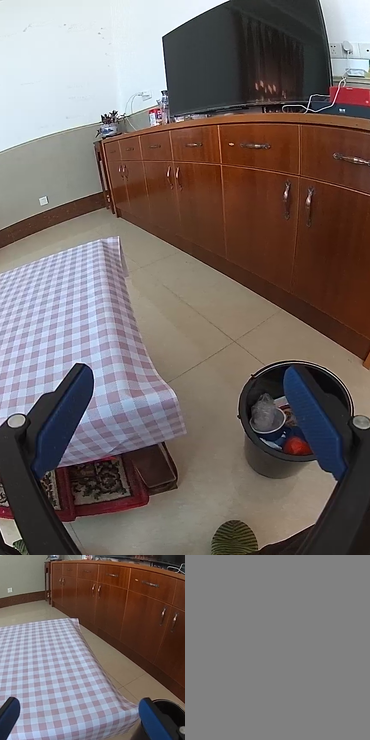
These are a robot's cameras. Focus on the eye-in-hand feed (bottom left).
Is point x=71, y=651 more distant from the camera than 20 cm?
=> yes
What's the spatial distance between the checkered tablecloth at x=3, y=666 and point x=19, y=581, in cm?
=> 253.1 cm
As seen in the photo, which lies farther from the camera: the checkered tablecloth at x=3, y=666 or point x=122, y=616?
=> point x=122, y=616
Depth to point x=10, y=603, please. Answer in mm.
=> 2376 mm
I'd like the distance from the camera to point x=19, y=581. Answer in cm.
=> 228.8 cm
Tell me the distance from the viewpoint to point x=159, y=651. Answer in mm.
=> 977 mm
